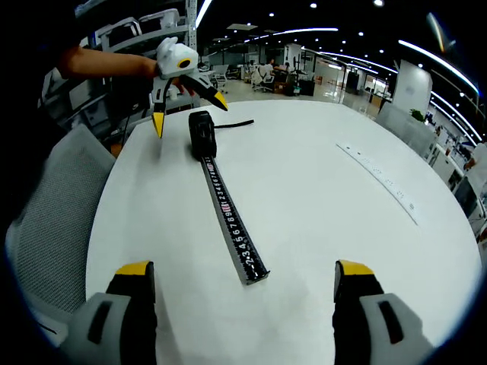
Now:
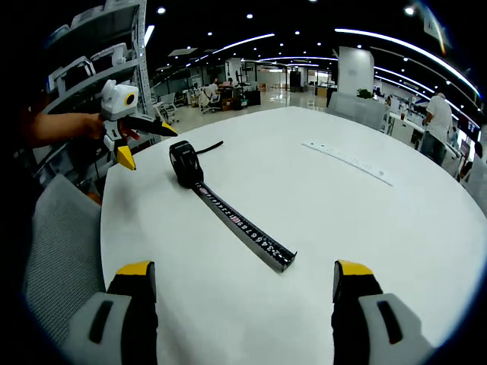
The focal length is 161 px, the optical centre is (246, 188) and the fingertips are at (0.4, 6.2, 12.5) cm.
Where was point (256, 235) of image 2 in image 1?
[239, 233]
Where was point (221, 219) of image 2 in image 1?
[213, 203]
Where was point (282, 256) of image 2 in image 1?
[254, 268]
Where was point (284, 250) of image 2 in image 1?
[258, 262]
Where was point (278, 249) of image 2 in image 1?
[254, 258]
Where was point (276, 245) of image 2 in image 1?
[253, 253]
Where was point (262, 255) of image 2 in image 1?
[234, 259]
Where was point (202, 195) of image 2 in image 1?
[206, 171]
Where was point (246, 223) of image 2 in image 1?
[234, 216]
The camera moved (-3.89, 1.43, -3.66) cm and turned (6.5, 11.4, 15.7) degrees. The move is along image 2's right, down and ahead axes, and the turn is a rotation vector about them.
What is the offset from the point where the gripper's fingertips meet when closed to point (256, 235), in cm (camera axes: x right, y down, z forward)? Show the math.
Same point in image 1: (239, 233)
Lens distortion: small
Without the rotation = (239, 233) rotated by (-6.5, -11.4, -15.7) degrees = (222, 259)
Disparity in x = 222 − 256 = -34 px
Pixels from centre = 222 − 246 = -24 px
Depth = (focal length × move right − pixels from centre × move ahead) ÷ disparity = (161 × (-3.89) − (-24) × (-3.66)) ÷ (-34) = (-626.29 − 87.84) ÷ (-34) = -714.13 ÷ (-34) = 21.0 cm
Right of the camera ≈ 1.3 cm
Down from the camera ≈ 6.4 cm
From the fingertips = (right, down, depth) − fingertips = (1.3, 6.4, 21.0) − (0.4, 6.2, 12.5) = (0.9, 0.2, 8.5) cm
Between the fingers? no
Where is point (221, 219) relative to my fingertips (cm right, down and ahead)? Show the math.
Same point in image 1: (213, 203)
Lens distortion: small
Without the rotation = (213, 203) rotated by (-6.5, -11.4, -15.7) degrees = (186, 237)
Disparity in x = 186 − 221 = -35 px
Pixels from centre = 186 − 246 = -60 px
Depth = (focal length × move right − pixels from centre × move ahead) ÷ disparity = (161 × (-3.89) − (-60) × (-3.66)) ÷ (-35) = (-626.29 − 219.6) ÷ (-35) = -845.89 ÷ (-35) = 24.2 cm
Right of the camera ≈ -3.9 cm
Down from the camera ≈ 4.8 cm
From the fingertips = (right, down, depth) − fingertips = (-3.9, 4.8, 24.2) − (0.4, 6.2, 12.5) = (-4.3, -1.4, 11.7) cm
Between the fingers? no
